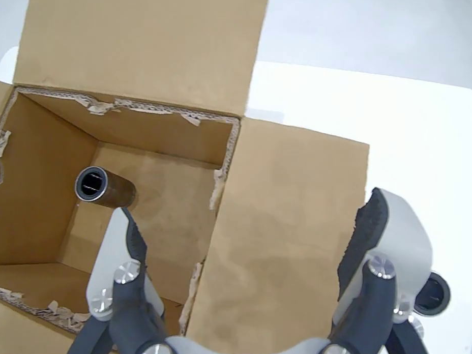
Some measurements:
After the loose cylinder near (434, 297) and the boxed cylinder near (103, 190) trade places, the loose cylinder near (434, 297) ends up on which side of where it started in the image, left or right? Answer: left
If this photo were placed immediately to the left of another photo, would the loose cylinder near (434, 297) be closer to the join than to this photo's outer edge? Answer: yes
